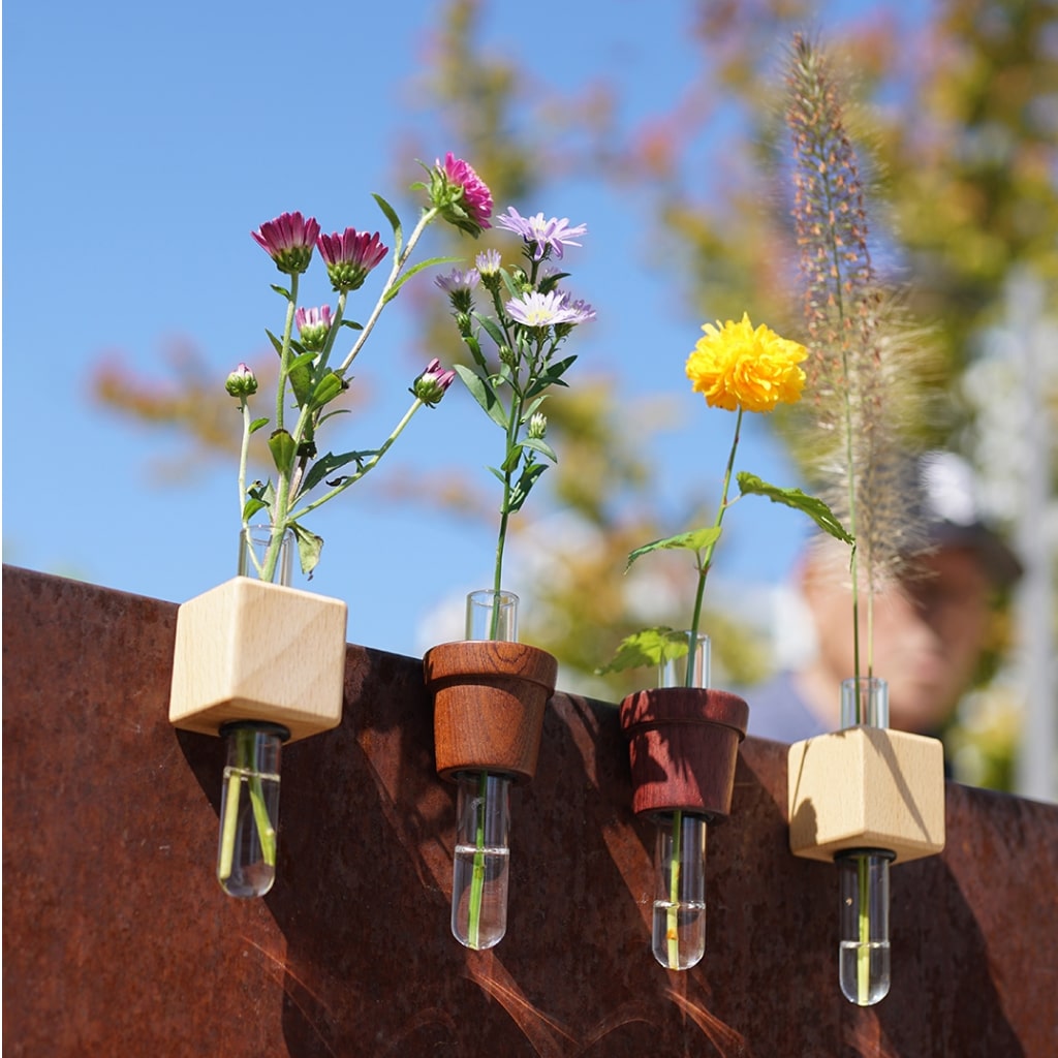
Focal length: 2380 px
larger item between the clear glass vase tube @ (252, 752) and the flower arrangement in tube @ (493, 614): The flower arrangement in tube
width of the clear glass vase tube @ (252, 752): 1.3 cm
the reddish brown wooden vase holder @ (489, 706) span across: 3.6 cm
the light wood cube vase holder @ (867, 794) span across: 3.7 cm
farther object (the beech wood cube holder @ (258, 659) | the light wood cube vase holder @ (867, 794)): The light wood cube vase holder
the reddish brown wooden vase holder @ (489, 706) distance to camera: 65.3 cm
